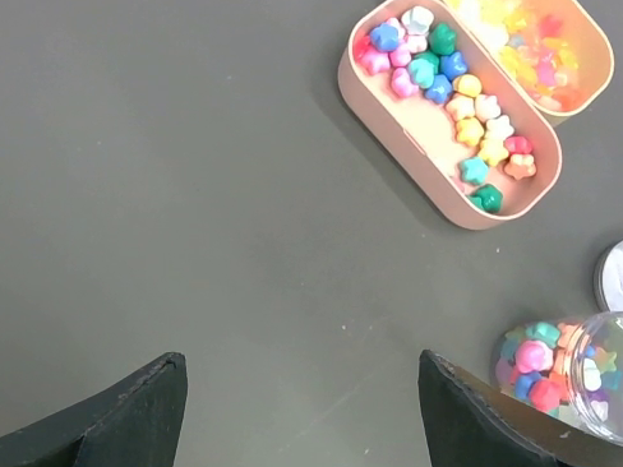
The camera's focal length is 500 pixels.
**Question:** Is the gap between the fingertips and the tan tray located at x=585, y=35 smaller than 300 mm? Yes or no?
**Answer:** no

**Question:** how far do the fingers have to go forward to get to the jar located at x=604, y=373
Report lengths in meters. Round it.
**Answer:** 0.10 m from the fingertips.

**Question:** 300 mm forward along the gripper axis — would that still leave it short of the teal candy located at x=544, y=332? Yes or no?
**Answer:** no

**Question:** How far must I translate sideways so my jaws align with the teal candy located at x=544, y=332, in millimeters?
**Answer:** Approximately 185 mm right.

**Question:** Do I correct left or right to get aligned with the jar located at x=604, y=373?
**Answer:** For the jar located at x=604, y=373, it's right.

